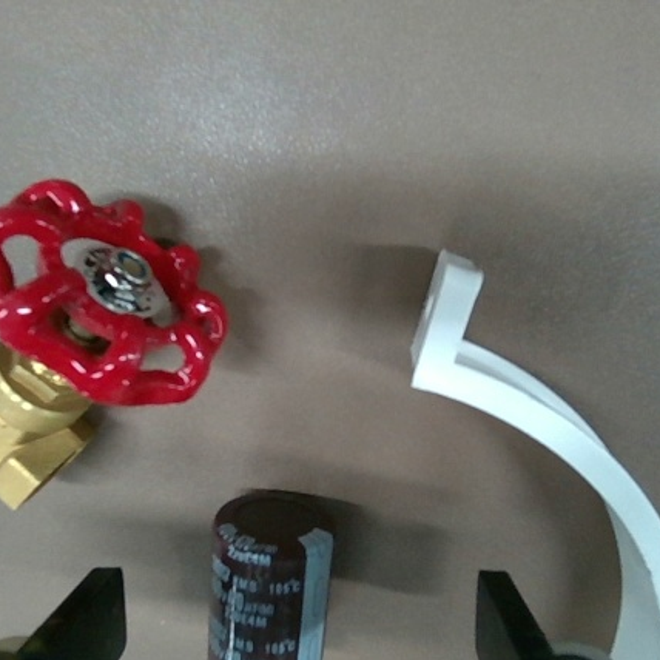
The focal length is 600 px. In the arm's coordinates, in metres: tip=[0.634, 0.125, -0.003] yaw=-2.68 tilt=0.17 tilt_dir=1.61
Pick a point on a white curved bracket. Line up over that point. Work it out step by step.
White curved bracket: at (565, 447)
Spot straight below the gripper: (300, 602)
Offset right in the picture ≈ 0.060 m
Offset up in the picture ≈ 0.055 m
Picture right, in the arm's axes = (cos(yaw), sin(yaw)) = (cos(-2.68), sin(-2.68)) = (-0.895, -0.445)
Picture up, in the arm's axes = (-sin(yaw), cos(yaw)) = (0.445, -0.895)
Move = offset right × picture right + offset up × picture up = 0.060 × (-0.895, -0.445) + 0.055 × (0.445, -0.895) = (-0.029, -0.076) m
New position = tip + move = (0.634, 0.125) + (-0.029, -0.076) = (0.605, 0.049) m
Length of the move = √((-0.029)² + (-0.076)²) = 0.081 m
Lined up before moving (within 0.02 m)? 0.081 ≥ 0.02, so no
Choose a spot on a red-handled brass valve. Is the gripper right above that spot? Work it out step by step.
Red-handled brass valve: at (94, 301)
Spot straight below the gripper: (300, 602)
Offset right in the picture ≈ -0.029 m
Offset up in the picture ≈ 0.088 m
Picture right, in the arm's axes = (cos(yaw), sin(yaw)) = (cos(-2.68), sin(-2.68)) = (-0.895, -0.445)
Picture up, in the arm's axes = (-sin(yaw), cos(yaw)) = (0.445, -0.895)
Move = offset right × picture right + offset up × picture up = -0.029 × (-0.895, -0.445) + 0.088 × (0.445, -0.895) = (0.065, -0.066) m
New position = tip + move = (0.634, 0.125) + (0.065, -0.066) = (0.699, 0.059) m
Length of the move = √(0.065² + (-0.066)²) = 0.093 m
Lined up (within 0.02 m)? 0.093 ≥ 0.02, so no
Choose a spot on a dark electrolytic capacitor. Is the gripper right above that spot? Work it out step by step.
Dark electrolytic capacitor: at (270, 602)
Spot straight below the gripper: (300, 602)
Offset right in the picture ≈ -0.003 m
Offset up in the picture ≈ 0.018 m
Picture right, in the arm's axes = (cos(yaw), sin(yaw)) = (cos(-2.68), sin(-2.68)) = (-0.895, -0.445)
Picture up, in the arm's axes = (-sin(yaw), cos(yaw)) = (0.445, -0.895)
Move = offset right × picture right + offset up × picture up = -0.003 × (-0.895, -0.445) + 0.018 × (0.445, -0.895) = (0.011, -0.015) m
New position = tip + move = (0.634, 0.125) + (0.011, -0.015) = (0.645, 0.110) m
Length of the move = √(0.011² + (-0.015)²) = 0.019 m
Lined up (within 0.02 m)? 0.019 < 0.02, so yes
